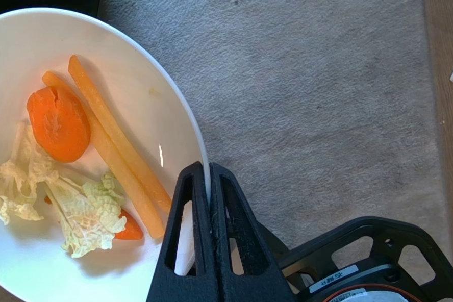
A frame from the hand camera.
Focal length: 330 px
A grasp on the carrot slice at column 57, row 115 requires a jaw opening of about 26 mm.
